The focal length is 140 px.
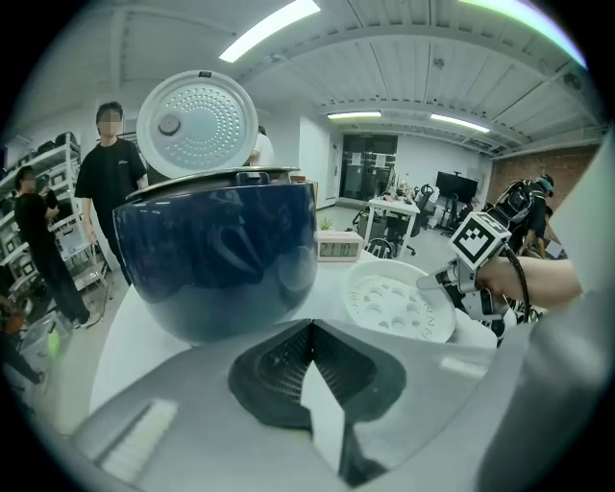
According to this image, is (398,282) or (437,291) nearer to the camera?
(437,291)

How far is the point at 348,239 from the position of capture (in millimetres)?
378

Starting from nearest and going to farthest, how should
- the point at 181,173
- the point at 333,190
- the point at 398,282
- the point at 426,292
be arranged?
the point at 181,173 < the point at 426,292 < the point at 398,282 < the point at 333,190

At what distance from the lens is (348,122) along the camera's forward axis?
3239 millimetres

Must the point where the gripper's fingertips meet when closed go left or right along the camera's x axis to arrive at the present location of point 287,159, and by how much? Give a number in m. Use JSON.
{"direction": "left", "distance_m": 0.494}

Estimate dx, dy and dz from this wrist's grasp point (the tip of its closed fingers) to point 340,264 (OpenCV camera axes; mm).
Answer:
(79, -7, 281)

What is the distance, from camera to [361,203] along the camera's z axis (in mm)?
4798

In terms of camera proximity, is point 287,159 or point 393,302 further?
point 287,159

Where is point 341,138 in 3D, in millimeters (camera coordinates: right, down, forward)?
(1110, -3698, 4170)

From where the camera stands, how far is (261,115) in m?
2.854

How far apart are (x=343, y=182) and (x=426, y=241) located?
3427mm

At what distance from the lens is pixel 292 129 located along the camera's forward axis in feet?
8.820

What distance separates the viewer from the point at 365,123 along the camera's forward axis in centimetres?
314.9

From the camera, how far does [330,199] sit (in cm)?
476.5

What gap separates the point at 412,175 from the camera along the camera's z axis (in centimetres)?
348.7

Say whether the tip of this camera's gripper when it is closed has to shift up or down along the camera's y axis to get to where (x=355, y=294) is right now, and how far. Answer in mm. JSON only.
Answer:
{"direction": "down", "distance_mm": 41}

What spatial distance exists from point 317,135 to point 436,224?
13.972ft

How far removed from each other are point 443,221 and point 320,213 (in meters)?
3.734

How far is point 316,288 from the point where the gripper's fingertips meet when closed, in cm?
20.1

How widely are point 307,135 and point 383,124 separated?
7.197 ft

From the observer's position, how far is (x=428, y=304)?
246 millimetres

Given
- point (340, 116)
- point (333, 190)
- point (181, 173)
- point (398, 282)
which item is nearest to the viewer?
point (181, 173)

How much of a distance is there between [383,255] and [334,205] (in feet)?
13.421

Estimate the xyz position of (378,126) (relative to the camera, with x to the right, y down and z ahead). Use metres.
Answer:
(1.929, -3.394, 3.111)

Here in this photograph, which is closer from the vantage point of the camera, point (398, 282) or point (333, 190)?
point (398, 282)

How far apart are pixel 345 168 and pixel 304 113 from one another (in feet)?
8.293

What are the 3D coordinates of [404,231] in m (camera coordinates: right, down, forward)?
(1.470, -0.262, 2.001)
